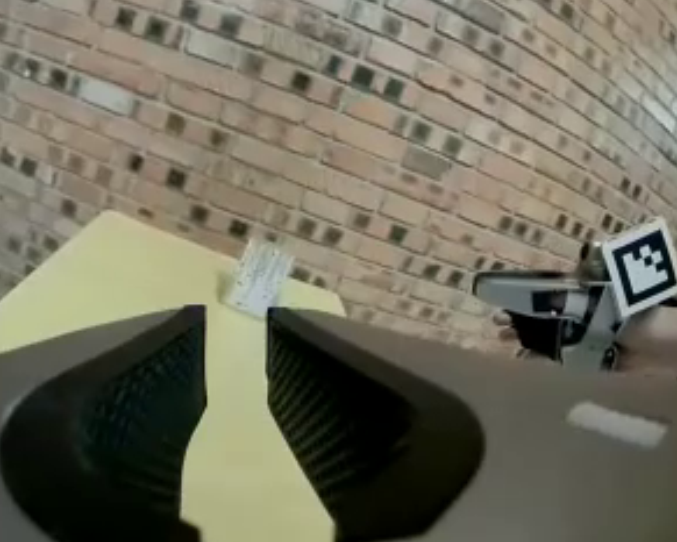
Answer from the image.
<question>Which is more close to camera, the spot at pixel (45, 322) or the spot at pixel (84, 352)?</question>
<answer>the spot at pixel (84, 352)</answer>
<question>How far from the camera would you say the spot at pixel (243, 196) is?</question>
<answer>about 759 millimeters</answer>
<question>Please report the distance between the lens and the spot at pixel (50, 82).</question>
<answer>about 521 millimeters</answer>
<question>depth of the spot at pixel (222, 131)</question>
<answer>about 673 millimeters</answer>
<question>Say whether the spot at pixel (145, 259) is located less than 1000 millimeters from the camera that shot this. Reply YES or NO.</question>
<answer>YES</answer>
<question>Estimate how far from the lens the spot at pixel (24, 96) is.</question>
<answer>about 519 millimeters</answer>
